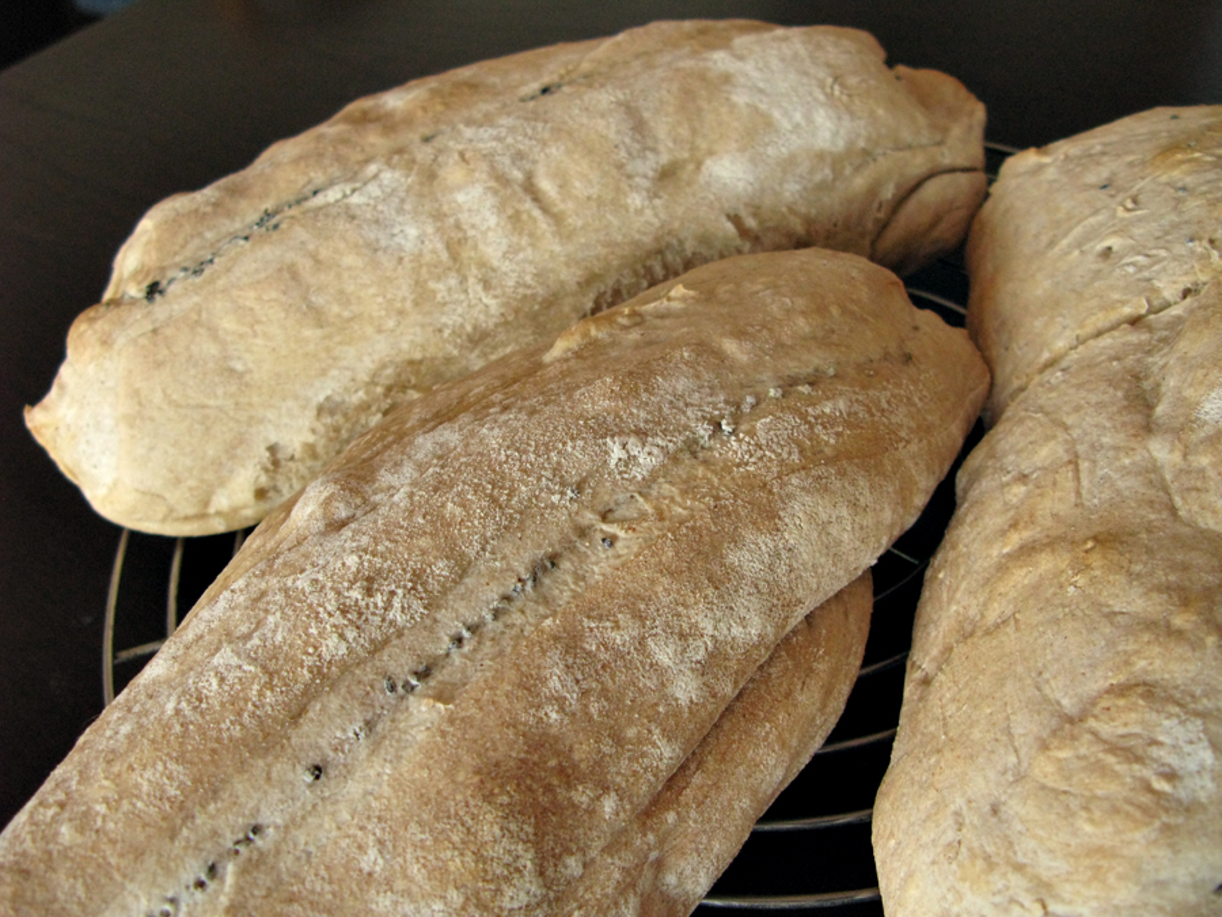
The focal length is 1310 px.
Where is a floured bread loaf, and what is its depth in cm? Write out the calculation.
Position in the image: (482, 246)
Edges: (27, 416), (944, 76)
Span in the image = √((944 - 27)² + (416 - 76)²) = 978 px
Physical span ≈ 23.5 cm
Distance = focal length · physical span / span in the image = 1310 · 23.5 / 978 = 31.5 cm
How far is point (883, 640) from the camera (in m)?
0.312
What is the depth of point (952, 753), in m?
0.247
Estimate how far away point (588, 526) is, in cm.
25.4
